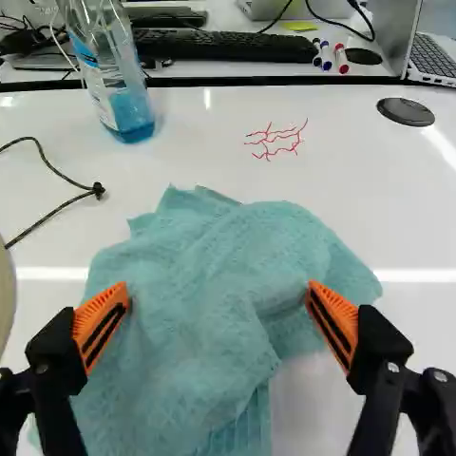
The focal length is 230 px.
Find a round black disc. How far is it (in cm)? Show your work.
Location: (406, 111)
Opposite edges: (376, 104), (434, 119)
Span in the image = √((434 − 376)² + (119 − 104)²) = 60 px
Actual span ≈ 9.2 cm
Depth = focal length × actual span ÷ span in the image = 230 × 9.2 ÷ 60 = 35.3 cm
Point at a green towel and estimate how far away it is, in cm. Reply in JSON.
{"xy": [216, 268], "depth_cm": 18.6}
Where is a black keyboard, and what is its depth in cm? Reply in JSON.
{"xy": [183, 45], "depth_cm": 44.7}
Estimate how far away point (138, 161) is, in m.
0.304
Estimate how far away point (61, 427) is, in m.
0.083
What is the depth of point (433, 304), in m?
0.195
